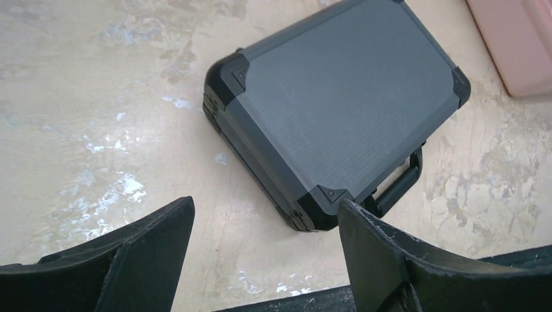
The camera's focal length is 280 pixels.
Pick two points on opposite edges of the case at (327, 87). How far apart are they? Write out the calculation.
Actual span ≈ 28.0 cm
Endpoints: (283, 29), (407, 190)
Span in pixels = sqrt((407 - 283)^2 + (190 - 29)^2) = 203 px
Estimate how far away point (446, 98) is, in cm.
37.1
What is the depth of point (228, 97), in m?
0.29
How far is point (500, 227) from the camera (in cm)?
46.7
